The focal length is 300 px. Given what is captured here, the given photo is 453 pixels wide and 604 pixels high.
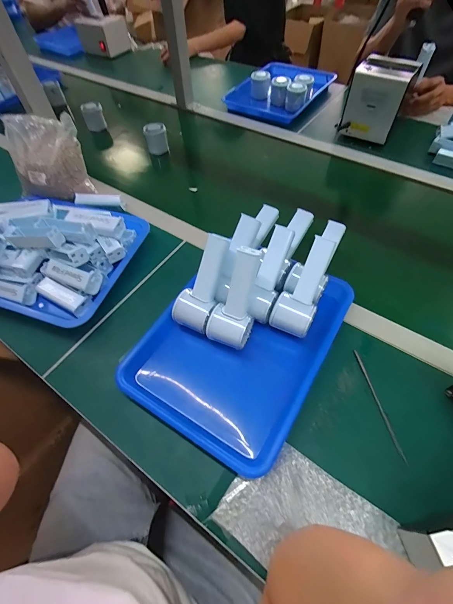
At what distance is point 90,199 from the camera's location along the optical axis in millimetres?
672

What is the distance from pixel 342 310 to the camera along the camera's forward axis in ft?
1.56

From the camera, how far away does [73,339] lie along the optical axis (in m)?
0.49

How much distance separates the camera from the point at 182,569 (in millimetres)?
444

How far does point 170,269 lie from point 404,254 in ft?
1.87

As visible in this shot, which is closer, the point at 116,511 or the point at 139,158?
the point at 116,511

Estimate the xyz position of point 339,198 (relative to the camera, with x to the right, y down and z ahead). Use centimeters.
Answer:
(39.2, -35.9, 104.5)

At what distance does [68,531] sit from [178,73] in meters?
1.07

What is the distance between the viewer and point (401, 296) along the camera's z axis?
2.464 feet

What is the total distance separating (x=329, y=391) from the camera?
0.43 m

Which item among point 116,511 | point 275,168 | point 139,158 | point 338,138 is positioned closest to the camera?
point 116,511

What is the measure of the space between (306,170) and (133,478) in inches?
35.99

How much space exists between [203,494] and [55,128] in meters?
0.73

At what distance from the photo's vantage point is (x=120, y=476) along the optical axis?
1.754 ft

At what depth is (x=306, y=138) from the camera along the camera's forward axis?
0.87 meters

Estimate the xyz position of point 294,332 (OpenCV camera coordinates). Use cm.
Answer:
(10.4, 4.6, 45.6)

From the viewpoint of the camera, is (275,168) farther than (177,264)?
Yes

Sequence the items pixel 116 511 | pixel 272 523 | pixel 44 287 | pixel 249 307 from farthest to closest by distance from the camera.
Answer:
pixel 44 287, pixel 116 511, pixel 249 307, pixel 272 523

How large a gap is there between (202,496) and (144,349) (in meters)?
0.22

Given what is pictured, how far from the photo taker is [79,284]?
0.50m

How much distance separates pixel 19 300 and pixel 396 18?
3.474ft

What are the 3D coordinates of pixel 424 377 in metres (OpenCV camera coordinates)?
(0.292, 0.112, 0.443)

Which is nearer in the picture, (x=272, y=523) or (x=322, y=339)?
(x=272, y=523)
